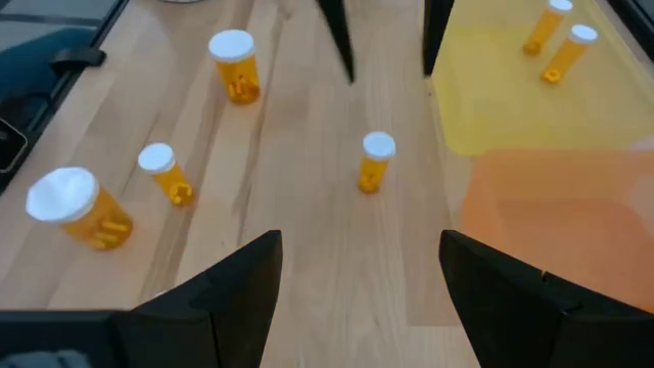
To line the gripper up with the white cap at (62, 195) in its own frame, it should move 20.0 cm left and 3.3 cm down.
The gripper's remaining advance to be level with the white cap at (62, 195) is 12.0 cm.
